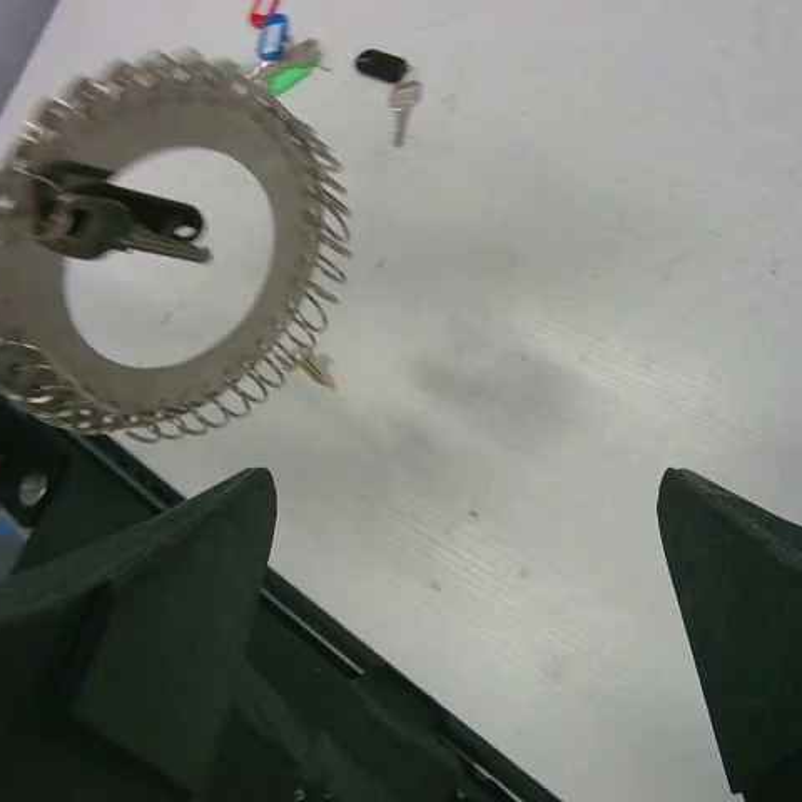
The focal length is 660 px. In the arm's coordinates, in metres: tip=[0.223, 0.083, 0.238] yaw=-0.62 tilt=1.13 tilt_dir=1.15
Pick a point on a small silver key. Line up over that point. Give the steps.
Small silver key: pixel (405, 96)
Where the gripper would land: (636, 520)
Offset right in the image ~ -0.154 m
Offset up in the image ~ 0.310 m
Image right, in the arm's axes = (cos(yaw), sin(yaw)) = (cos(-0.62), sin(-0.62)) = (0.814, -0.581)
Image up, in the arm's axes = (-sin(yaw), cos(yaw)) = (0.581, 0.814)
Move = offset right * image right + offset up * image up = -0.154 * (0.814, -0.581) + 0.310 * (0.581, 0.814) = (0.055, 0.342) m
New position = tip + move = (0.223, 0.083) + (0.055, 0.342) = (0.278, 0.425) m
Distance to move = sqrt(0.055**2 + 0.342**2) = 0.346 m
Lined up to begin with (within 0.02 m)? 0.346 >= 0.02, so no
